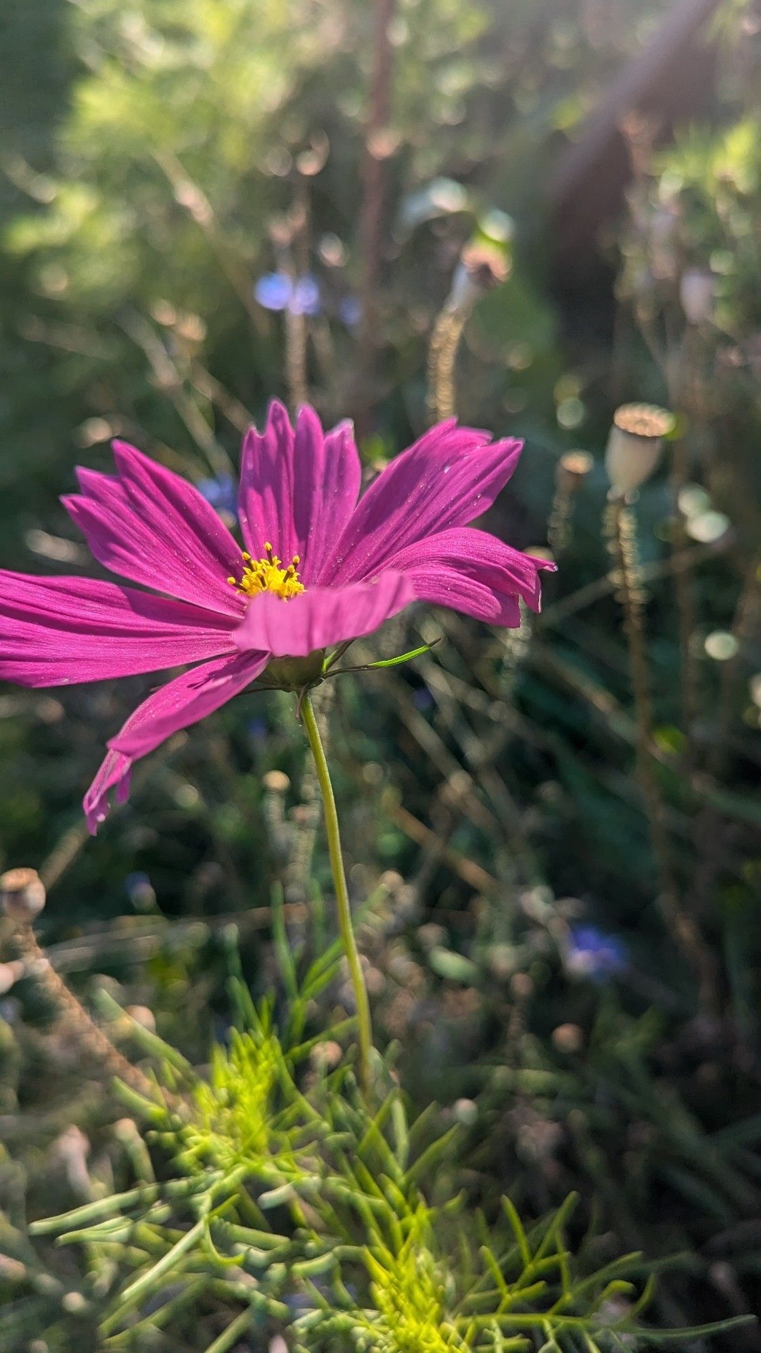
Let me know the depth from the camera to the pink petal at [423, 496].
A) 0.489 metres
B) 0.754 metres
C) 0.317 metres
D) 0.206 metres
D) 0.206 metres
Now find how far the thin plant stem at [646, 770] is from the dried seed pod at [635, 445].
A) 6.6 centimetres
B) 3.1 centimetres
A) 6.6 centimetres
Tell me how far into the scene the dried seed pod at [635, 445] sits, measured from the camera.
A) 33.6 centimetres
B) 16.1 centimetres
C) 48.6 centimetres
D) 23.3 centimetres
D) 23.3 centimetres
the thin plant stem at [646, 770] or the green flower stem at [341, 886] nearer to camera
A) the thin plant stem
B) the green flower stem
B) the green flower stem
